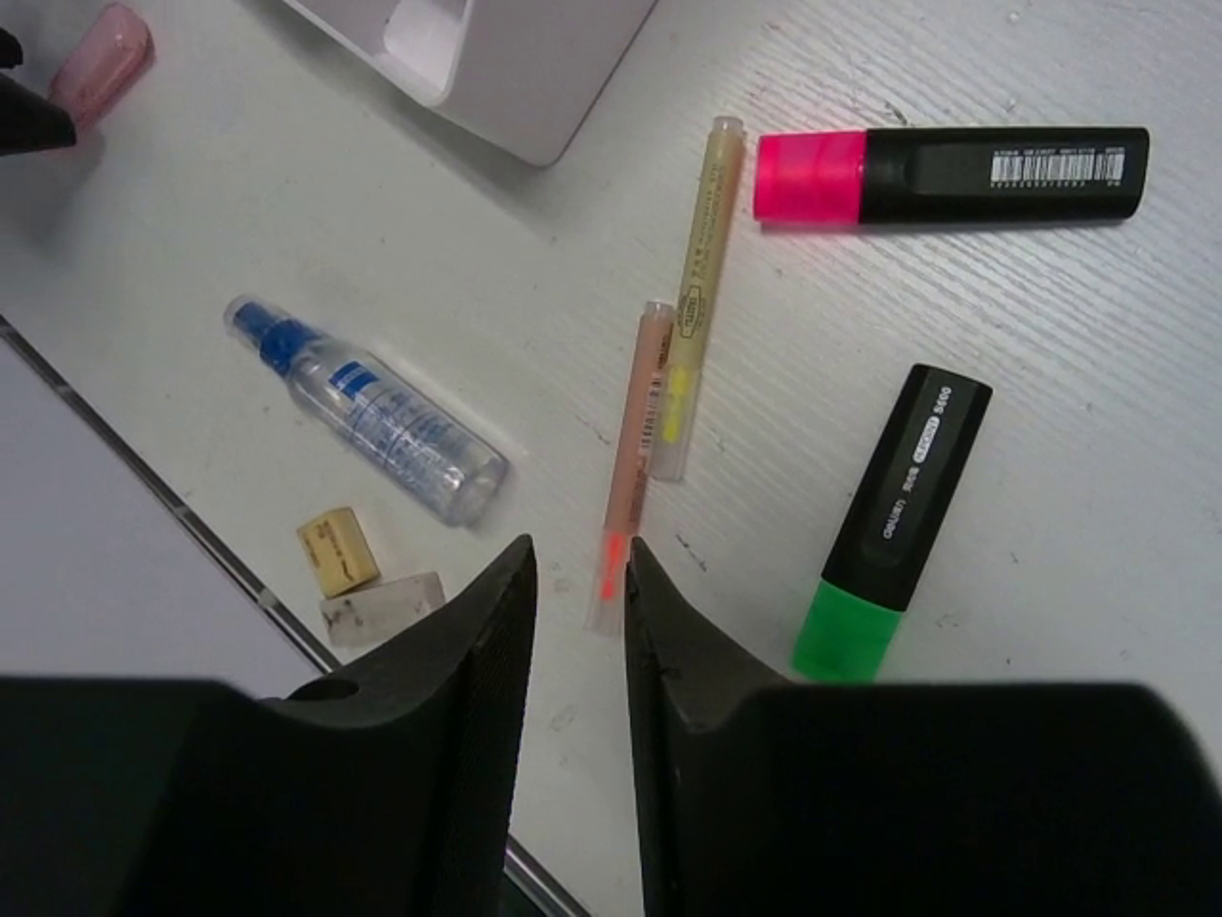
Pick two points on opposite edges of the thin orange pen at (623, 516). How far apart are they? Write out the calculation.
Physical size ≈ 12.1 cm
Edges: (603, 632), (660, 303)
Size in pixels = √((660 - 603)² + (632 - 303)²) = 334 px
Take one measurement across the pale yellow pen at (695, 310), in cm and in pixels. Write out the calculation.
Physical size ≈ 12.0 cm
Edges: (665, 478), (731, 117)
Size in pixels = √((731 - 665)² + (478 - 117)²) = 367 px
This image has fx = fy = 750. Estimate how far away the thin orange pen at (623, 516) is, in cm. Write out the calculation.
Distance = focal length × physical size / size in pixels = 750 × 12.1 / 334 = 27.2 cm
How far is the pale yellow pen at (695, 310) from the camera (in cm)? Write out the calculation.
Distance = focal length × physical size / size in pixels = 750 × 12.0 / 367 = 24.5 cm
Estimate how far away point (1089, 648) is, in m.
0.22
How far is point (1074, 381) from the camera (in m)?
0.22
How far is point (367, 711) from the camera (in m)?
0.07
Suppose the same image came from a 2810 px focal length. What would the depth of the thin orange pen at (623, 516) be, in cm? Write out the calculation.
Distance = focal length × physical size / size in pixels = 2810 × 12.1 / 334 = 101.8 cm
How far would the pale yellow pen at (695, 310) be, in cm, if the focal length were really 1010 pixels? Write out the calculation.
Distance = focal length × physical size / size in pixels = 1010 × 12.0 / 367 = 33.0 cm
